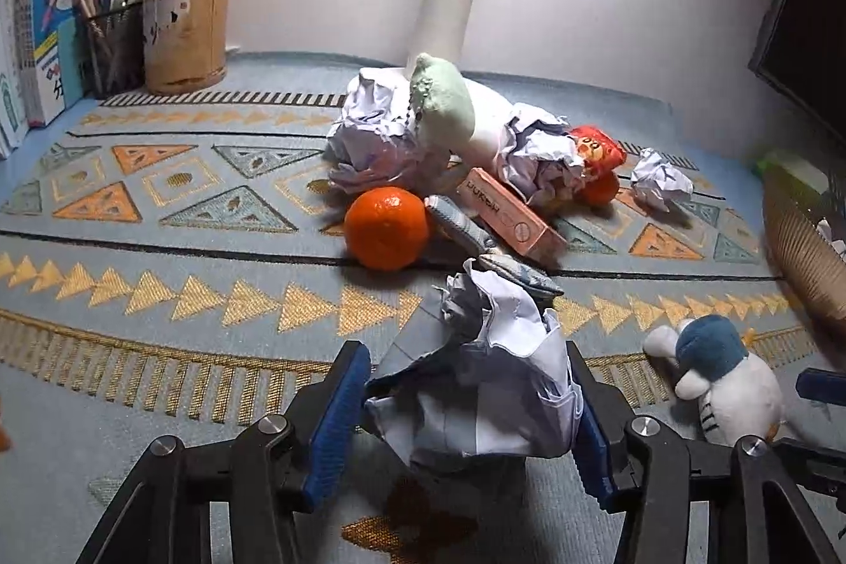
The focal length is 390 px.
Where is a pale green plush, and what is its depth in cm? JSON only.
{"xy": [445, 104], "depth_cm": 18.3}
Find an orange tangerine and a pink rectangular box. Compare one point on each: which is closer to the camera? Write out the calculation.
Orange tangerine: at (387, 228), depth ≈ 17.1 cm
Pink rectangular box: at (515, 212), depth ≈ 19.3 cm
Depths: 17.1 < 19.3
Answer: orange tangerine
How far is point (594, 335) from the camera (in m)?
0.19
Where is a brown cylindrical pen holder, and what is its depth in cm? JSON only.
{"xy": [187, 30], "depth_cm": 25.4}
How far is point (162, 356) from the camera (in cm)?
12.5
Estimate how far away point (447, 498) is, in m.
0.12
